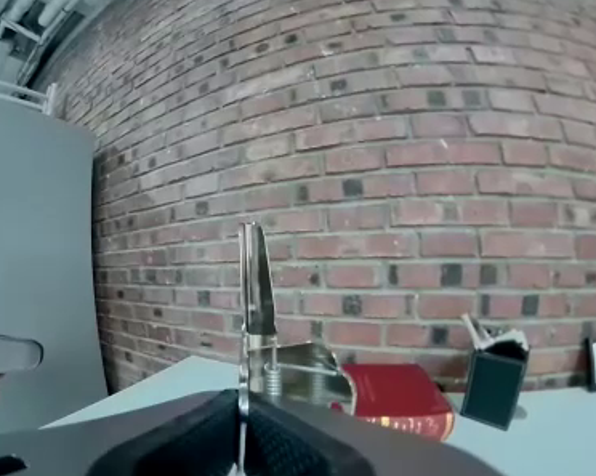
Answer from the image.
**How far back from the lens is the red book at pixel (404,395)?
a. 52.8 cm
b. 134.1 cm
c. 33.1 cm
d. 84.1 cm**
c.

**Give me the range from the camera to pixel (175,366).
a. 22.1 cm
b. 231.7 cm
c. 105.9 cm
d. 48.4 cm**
d.

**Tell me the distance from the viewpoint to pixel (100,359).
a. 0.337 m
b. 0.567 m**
b.

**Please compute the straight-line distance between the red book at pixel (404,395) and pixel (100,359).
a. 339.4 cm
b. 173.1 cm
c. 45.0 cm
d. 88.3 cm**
d.

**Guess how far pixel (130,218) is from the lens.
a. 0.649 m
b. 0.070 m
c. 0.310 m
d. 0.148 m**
a.

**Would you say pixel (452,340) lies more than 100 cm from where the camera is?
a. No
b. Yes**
a.

